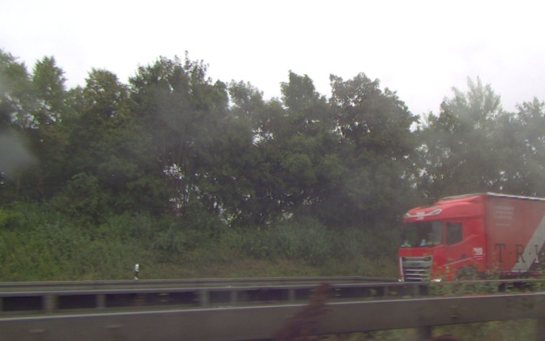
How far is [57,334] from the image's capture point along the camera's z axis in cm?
256

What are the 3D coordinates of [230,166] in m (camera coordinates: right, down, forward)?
(-2.30, -0.20, 31.77)

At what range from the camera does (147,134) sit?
98.1 ft

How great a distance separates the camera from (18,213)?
2563cm

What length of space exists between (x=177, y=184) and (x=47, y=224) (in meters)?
7.77

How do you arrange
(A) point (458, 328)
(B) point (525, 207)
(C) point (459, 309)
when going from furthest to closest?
(B) point (525, 207) > (A) point (458, 328) > (C) point (459, 309)

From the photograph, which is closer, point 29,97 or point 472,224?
point 472,224

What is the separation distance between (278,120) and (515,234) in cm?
1613

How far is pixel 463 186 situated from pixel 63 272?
28.9 m

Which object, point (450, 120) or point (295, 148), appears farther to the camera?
point (450, 120)

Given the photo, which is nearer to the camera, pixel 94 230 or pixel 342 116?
pixel 94 230

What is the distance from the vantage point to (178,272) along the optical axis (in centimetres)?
2654

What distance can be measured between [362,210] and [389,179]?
2.94 metres

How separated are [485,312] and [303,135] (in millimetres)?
31281

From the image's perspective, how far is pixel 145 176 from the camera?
29155 mm

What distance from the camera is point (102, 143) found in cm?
2898

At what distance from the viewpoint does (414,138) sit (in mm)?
40943

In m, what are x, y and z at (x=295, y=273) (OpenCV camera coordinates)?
(1.21, 5.17, 29.47)

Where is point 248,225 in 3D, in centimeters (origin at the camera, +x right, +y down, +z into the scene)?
(-141, 306, 3304)

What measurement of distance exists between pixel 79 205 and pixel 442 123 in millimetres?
27349

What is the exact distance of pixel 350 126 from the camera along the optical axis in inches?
1625

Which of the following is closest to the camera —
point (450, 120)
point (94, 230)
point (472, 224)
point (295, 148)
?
point (472, 224)

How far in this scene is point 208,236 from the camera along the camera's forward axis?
30016 mm
